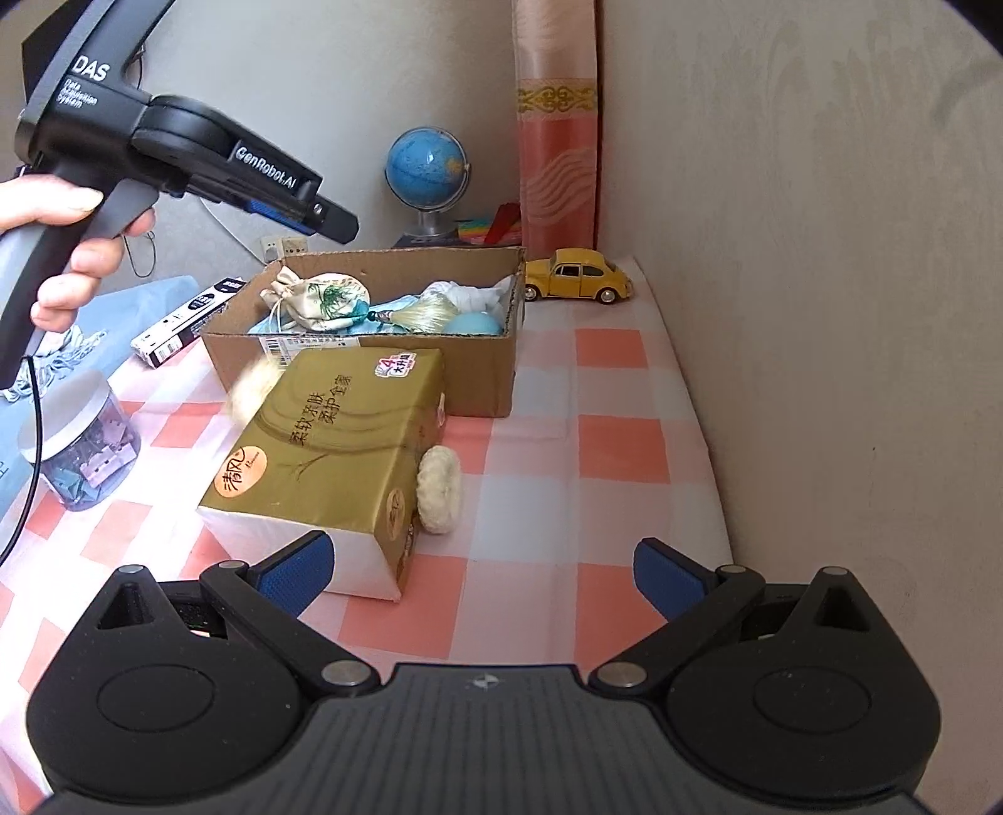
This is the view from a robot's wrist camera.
the location of the round cream puff at (439,480) relative to the cream drawstring pouch at (326,301), in camera left/right, up/down, forward/back: 9.7 centimetres to the right, 12.0 centimetres down and 9.9 centimetres back
To reach the horizontal middle of the picture, the gold tissue pack must slide right.
In the photo, the round cream puff appears, relative to the checked cloth at (618,433), more to the left.
the depth move for the yellow toy car to reach the gold tissue pack, relative to the camera, is closer
In the frame, the cream drawstring pouch relative to the cardboard box at (483,370) is on the left.
